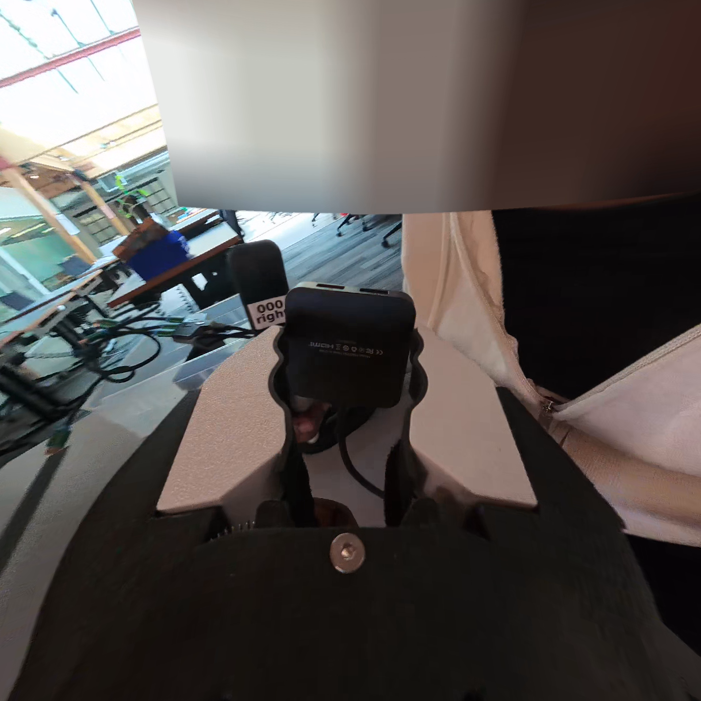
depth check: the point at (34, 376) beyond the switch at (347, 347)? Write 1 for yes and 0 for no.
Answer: 1
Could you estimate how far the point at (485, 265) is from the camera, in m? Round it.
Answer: 0.21 m, roughly.
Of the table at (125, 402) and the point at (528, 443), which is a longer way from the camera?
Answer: The table at (125, 402), I'd say.
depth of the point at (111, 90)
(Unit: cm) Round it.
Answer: Estimated at 465 cm.
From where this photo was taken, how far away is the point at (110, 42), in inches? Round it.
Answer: That's 161 in.
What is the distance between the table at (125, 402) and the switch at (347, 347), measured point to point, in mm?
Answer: 475 mm or so.
